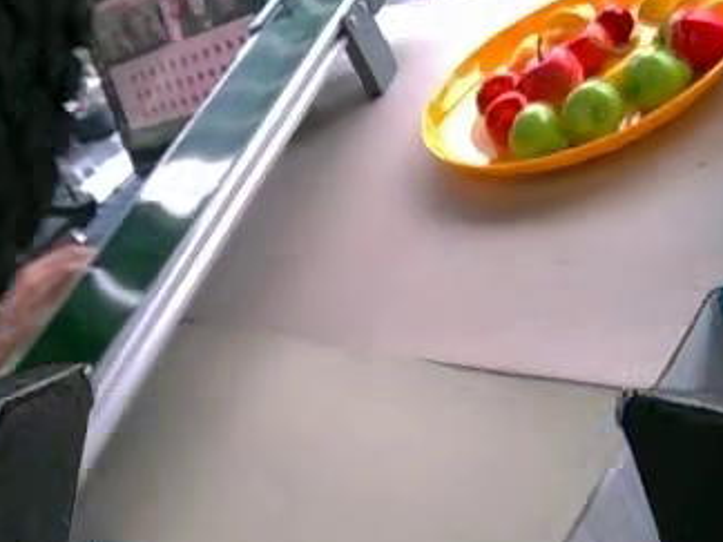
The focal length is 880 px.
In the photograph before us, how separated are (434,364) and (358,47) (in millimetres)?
276

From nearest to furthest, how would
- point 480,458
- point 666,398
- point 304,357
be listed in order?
point 666,398 → point 480,458 → point 304,357

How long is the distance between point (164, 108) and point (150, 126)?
1.8 cm

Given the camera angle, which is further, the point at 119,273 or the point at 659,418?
the point at 119,273

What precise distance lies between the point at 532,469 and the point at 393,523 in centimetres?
5.5

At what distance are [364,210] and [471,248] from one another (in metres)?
0.092

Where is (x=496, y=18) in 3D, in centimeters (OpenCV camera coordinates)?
(8.9, -16.7, 61.5)

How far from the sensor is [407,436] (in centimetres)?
36.0

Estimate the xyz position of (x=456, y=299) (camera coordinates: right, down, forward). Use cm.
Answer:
(4.4, 1.4, 41.8)

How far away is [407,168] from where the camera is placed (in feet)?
1.751

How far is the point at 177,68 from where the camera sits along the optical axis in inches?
28.26

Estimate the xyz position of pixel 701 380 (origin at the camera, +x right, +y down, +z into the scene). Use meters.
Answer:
(0.082, 0.027, 0.217)

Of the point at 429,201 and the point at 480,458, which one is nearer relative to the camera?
the point at 480,458

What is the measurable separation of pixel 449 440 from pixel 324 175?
10.60 inches

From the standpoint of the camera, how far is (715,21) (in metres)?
0.453

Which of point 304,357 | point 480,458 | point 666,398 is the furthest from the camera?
point 304,357

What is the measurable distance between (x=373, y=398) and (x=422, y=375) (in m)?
0.024

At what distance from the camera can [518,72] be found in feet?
1.685

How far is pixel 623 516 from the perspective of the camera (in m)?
0.204

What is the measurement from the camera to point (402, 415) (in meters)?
0.371

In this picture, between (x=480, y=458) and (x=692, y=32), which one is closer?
(x=480, y=458)

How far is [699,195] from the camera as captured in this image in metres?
0.397

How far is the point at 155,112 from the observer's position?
0.723 m
